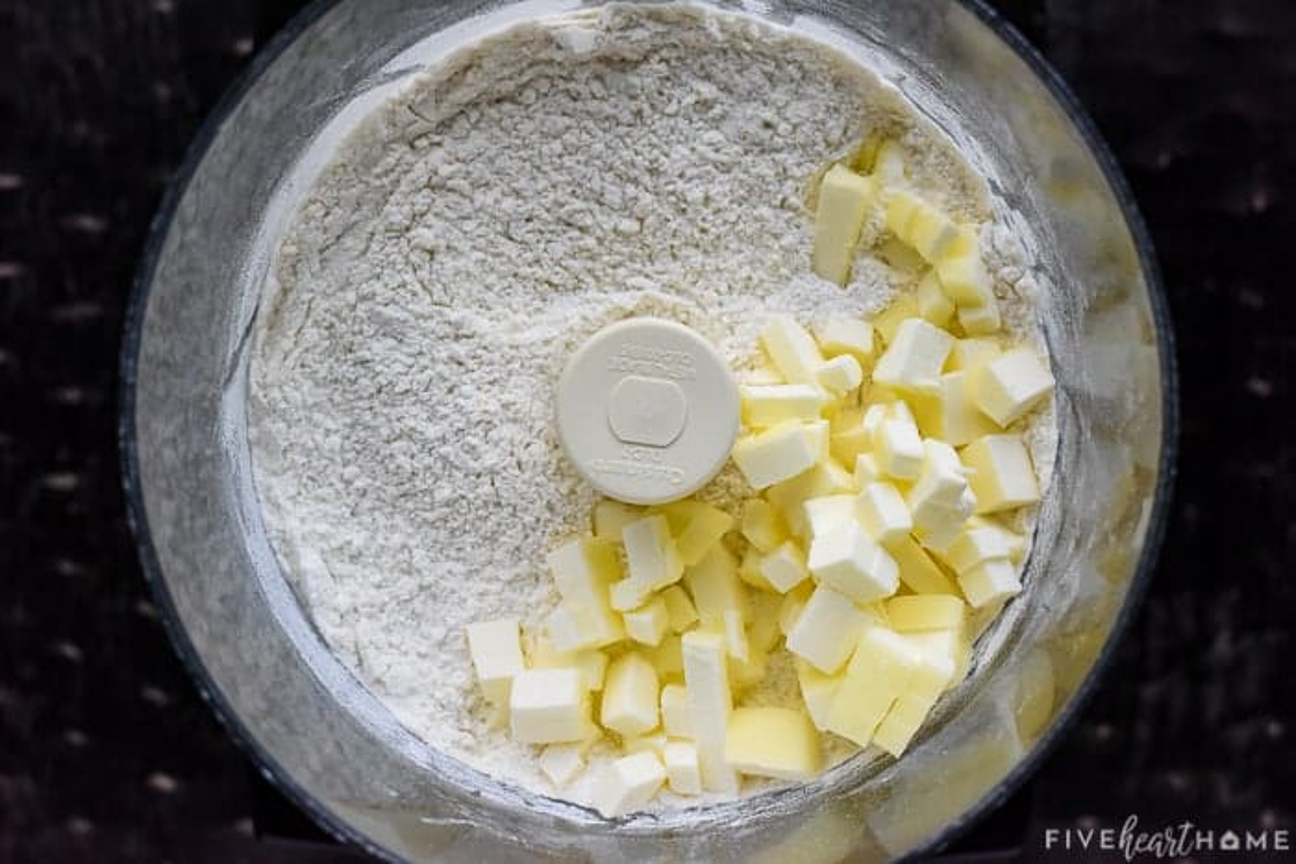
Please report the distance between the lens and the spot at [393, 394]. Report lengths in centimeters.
Roughly 44.0 centimeters.
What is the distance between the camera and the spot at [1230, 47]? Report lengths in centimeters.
Looks like 47.5 centimeters.
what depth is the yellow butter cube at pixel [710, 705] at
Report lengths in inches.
About 17.1 inches from the camera.
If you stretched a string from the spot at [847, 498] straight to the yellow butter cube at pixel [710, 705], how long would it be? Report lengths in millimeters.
Around 50 millimeters, point to point.
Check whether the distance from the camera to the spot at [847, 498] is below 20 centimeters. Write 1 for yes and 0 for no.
0
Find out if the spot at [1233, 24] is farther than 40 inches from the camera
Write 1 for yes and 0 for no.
0
